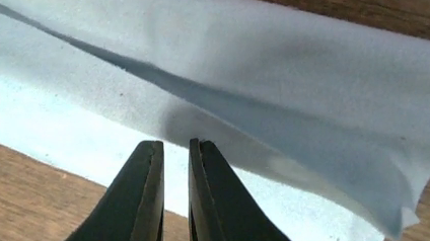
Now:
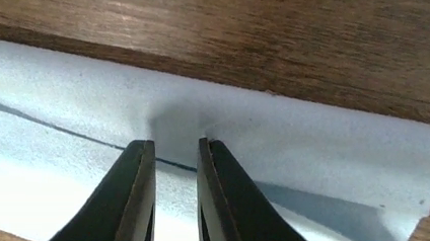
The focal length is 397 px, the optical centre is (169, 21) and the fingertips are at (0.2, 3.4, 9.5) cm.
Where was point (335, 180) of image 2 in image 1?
[353, 108]
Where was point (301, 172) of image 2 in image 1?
[318, 97]
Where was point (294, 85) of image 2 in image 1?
[318, 2]
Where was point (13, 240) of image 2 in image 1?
[24, 161]
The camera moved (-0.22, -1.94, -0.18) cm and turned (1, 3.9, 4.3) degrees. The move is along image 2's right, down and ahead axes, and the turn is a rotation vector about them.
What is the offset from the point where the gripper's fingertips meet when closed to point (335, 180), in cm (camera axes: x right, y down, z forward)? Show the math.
In image 1: (353, 108)
Lens distortion: small
With the camera's turn undone = (353, 108) rotated by (-1, -3.9, -4.3) degrees = (328, 100)
Disparity in y = 100 - 180 = -80 px
Pixels from centre = 100 - 21 = 79 px
Depth = (focal length * move down - pixels from centre * move ahead) / disparity = (397 * (-1.94) - 79 * (-0.18)) / (-80) = (-770.18 - (-14.22)) / (-80) = -755.96 / (-80) = 9.4 cm
Right of the camera = (x - centre x) * depth / focal length = (335 - 169) * 9.4 / 397 = 3.9 cm
Down from the camera = (y - centre y) * depth / focal length = (180 - 21) * 9.4 / 397 = 3.8 cm
From the fingertips = (right, down, depth) - fingertips = (3.9, 3.8, 9.4) - (0.2, 3.4, 9.5) = (3.7, 0.4, -0.1) cm
If I closed now, would that point be between the fingertips? maybe
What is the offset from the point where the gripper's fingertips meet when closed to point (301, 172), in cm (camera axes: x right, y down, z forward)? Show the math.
In image 1: (318, 97)
Lens distortion: small
With the camera's turn undone = (318, 97) rotated by (-1, -3.9, -4.3) degrees = (294, 92)
Disparity in y = 92 - 172 = -80 px
Pixels from centre = 92 - 21 = 71 px
Depth = (focal length * move down - pixels from centre * move ahead) / disparity = (397 * (-1.94) - 71 * (-0.18)) / (-80) = (-770.18 - (-12.78)) / (-80) = -757.4 / (-80) = 9.5 cm
Right of the camera = (x - centre x) * depth / focal length = (301 - 169) * 9.5 / 397 = 3.2 cm
Down from the camera = (y - centre y) * depth / focal length = (172 - 21) * 9.5 / 397 = 3.6 cm
From the fingertips = (right, down, depth) - fingertips = (3.2, 3.6, 9.5) - (0.2, 3.4, 9.5) = (3.0, 0.2, 0.0) cm
If I closed now, would that point be between the fingertips? maybe
